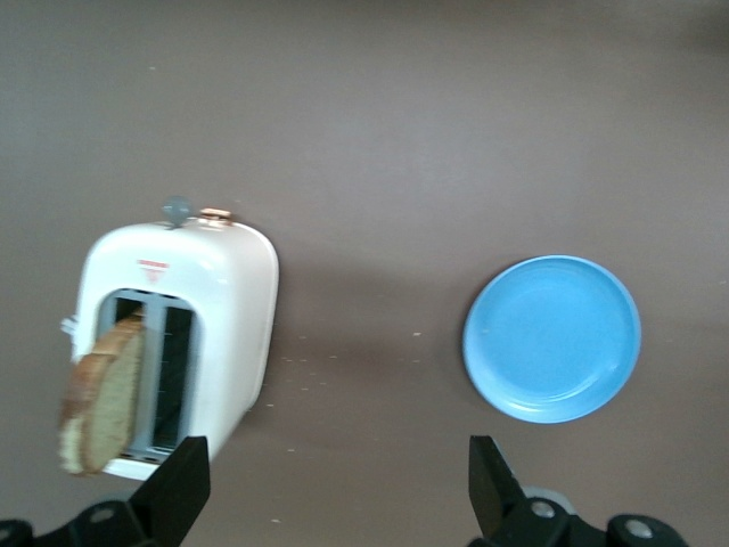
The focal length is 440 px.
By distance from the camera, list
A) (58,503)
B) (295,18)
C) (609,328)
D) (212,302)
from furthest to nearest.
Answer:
(58,503) → (609,328) → (295,18) → (212,302)

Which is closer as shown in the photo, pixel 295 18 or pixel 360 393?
pixel 295 18

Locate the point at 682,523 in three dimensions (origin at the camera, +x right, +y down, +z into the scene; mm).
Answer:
(403, 314, 562)

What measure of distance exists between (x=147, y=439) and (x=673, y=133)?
62.0cm

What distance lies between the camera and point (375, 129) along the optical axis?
19.31 inches

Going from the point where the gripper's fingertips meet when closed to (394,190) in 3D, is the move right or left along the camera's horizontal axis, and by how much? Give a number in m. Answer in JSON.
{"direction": "right", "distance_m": 0.040}

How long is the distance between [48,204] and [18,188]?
3.7 cm

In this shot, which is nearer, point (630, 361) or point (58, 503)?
point (630, 361)

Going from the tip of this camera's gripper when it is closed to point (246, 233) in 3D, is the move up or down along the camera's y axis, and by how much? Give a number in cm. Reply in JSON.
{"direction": "up", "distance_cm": 11.0}

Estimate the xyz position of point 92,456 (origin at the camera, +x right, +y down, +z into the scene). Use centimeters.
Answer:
(-20.3, 13.1, 32.2)

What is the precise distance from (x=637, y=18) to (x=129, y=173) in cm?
58.5

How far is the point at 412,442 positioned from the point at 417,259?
9.01 inches

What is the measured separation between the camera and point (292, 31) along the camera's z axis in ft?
1.559

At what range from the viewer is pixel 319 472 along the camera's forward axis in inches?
21.81

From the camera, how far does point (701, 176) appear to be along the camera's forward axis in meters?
0.497

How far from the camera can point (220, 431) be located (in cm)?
38.7

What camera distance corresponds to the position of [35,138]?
1.618ft

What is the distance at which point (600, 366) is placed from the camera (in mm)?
520

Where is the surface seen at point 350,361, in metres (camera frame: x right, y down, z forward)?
(-0.022, 0.101, 0.532)

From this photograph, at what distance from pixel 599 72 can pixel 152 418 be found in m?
0.568

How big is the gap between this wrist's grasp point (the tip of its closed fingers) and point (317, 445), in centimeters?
41.4

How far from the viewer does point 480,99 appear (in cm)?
48.5

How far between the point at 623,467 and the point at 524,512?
56.1cm

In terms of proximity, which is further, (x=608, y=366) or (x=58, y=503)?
(x=58, y=503)

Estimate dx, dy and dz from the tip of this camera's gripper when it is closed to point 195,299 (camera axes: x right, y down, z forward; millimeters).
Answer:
(-128, -46, 188)

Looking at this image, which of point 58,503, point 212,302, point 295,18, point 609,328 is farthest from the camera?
point 58,503

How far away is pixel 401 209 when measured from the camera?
50.4cm
